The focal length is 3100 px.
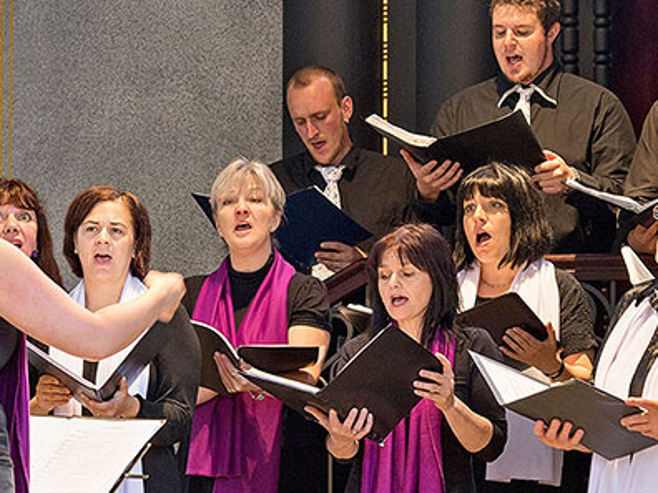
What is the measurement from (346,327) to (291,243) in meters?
0.42

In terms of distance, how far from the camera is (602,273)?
28.7ft

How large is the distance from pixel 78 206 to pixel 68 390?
2.41 feet

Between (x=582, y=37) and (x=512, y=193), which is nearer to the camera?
(x=512, y=193)

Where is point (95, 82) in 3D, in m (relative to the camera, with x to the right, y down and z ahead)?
(-0.97, -0.68, 12.84)

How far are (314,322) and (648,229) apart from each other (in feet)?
3.24

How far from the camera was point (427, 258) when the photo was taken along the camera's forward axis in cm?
752

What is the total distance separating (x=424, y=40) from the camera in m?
11.8

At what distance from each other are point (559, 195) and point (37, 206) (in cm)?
178

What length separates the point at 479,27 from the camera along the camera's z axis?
11.6m

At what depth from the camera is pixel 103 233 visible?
7861 millimetres

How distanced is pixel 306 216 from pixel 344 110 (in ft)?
4.84

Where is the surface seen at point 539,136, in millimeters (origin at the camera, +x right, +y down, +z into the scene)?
(678, -354, 10048)

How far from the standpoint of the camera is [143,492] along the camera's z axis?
24.3ft

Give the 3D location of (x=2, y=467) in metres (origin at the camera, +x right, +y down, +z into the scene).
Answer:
(-0.55, 0.37, 5.24)

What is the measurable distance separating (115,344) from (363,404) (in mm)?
1869

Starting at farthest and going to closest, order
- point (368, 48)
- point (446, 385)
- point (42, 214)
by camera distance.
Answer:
point (368, 48) > point (42, 214) > point (446, 385)

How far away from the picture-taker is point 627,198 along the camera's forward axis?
28.5ft

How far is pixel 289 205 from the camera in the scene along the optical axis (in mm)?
9074

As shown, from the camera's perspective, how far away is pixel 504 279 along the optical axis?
8.18 meters

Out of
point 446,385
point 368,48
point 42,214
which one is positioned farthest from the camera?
point 368,48

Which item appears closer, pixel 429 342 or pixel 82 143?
pixel 429 342

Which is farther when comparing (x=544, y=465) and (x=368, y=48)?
(x=368, y=48)
